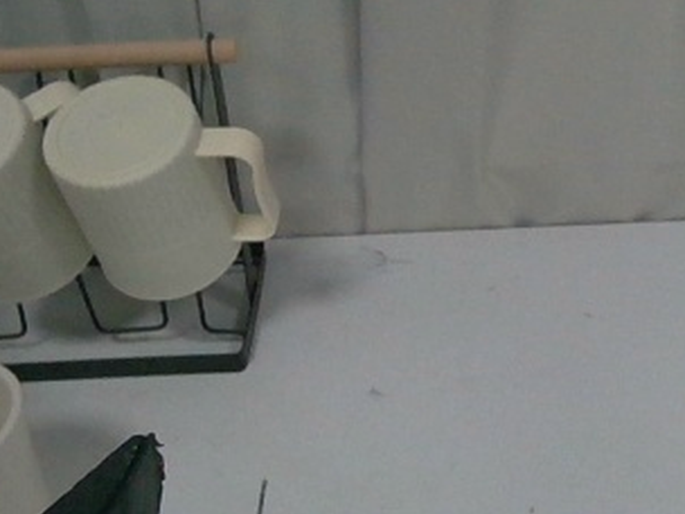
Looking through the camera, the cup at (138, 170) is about 42.5 cm away.
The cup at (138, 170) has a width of 9.5 cm.
